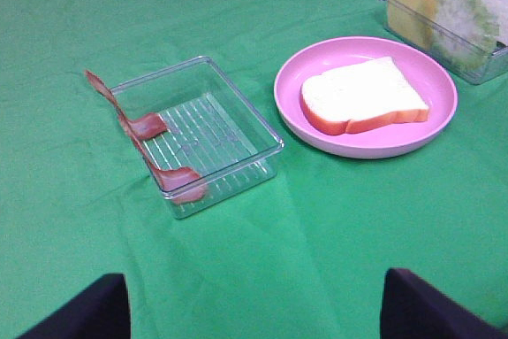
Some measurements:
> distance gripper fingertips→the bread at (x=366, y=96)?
43.9 centimeters
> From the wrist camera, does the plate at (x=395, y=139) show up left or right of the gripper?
right
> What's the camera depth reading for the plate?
49.7 centimeters
